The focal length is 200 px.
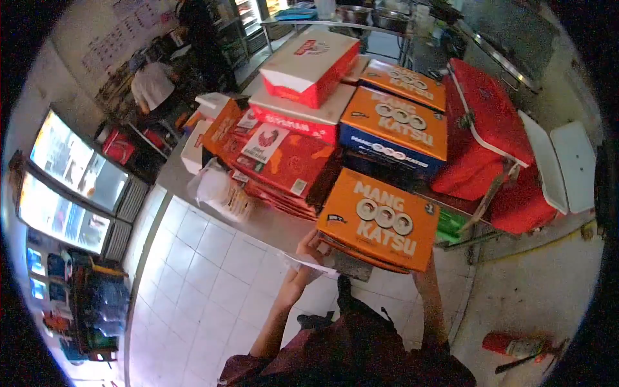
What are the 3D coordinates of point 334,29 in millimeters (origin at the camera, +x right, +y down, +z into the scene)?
(277, -1746, 1590)

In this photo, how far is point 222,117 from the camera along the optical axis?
525mm

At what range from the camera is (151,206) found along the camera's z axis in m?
1.640

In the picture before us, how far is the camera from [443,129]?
264 mm

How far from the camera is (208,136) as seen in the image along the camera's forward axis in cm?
50.8

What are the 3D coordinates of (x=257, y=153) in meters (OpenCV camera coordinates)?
(-0.095, -0.068, 0.350)

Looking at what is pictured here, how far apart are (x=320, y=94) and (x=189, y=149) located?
1.868ft

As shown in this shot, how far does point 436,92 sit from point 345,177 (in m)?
0.263

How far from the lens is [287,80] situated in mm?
276

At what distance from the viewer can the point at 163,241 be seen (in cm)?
154.7

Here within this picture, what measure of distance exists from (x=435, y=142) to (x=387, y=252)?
0.182 meters

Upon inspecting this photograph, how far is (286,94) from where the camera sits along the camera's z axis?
31.0 cm

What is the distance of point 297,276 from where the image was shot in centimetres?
30.0

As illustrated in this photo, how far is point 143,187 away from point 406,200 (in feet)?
7.545

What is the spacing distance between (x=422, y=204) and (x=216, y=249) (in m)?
1.625

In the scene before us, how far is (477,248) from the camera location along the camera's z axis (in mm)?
1107

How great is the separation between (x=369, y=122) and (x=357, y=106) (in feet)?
0.124

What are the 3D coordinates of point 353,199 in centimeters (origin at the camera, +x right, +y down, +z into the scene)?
(6.4, 1.2, 28.0)
